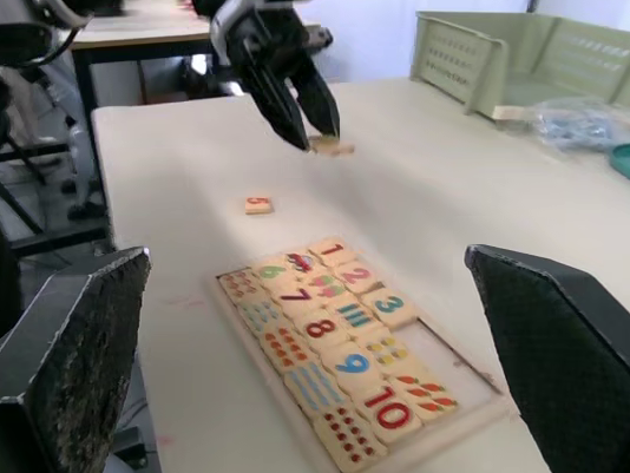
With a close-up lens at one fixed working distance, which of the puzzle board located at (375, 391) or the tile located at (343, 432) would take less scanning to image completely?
the tile
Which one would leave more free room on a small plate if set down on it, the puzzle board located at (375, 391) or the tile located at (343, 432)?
the tile
